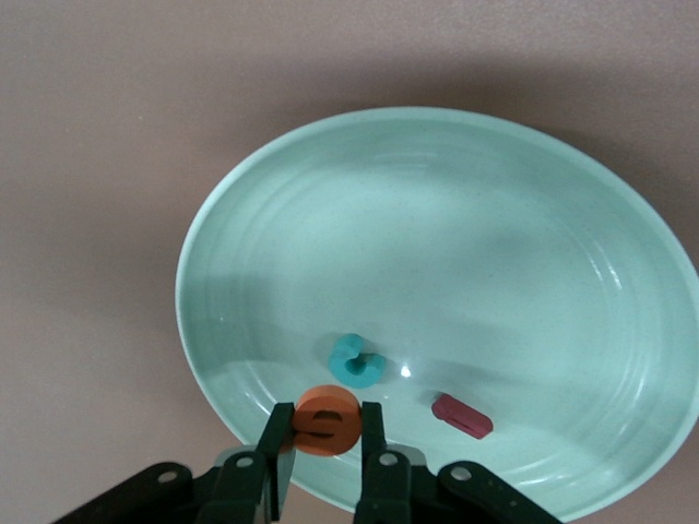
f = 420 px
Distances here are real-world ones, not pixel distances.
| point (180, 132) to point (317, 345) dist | 10.9 cm. |
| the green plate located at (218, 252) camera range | 17.2 cm. |
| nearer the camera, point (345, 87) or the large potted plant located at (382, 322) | Not found. |
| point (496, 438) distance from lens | 19.7 cm. |
